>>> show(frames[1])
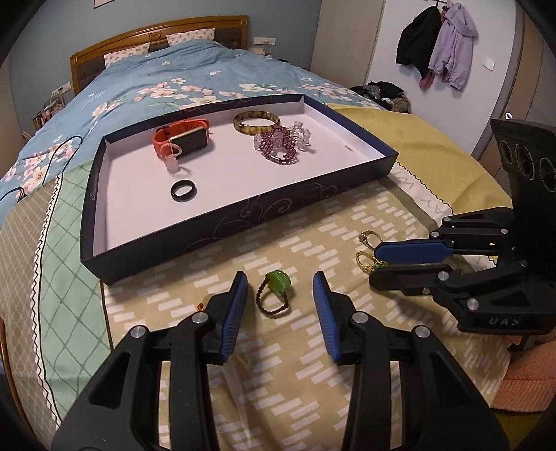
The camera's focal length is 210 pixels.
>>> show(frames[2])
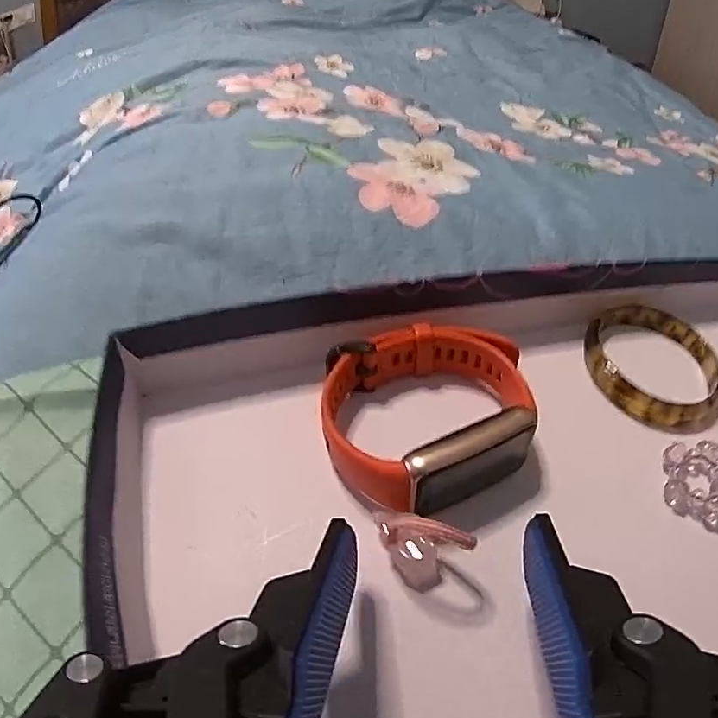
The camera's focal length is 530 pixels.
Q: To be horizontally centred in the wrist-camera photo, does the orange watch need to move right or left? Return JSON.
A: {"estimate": "left"}
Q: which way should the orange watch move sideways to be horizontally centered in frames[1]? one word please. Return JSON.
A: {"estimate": "right"}
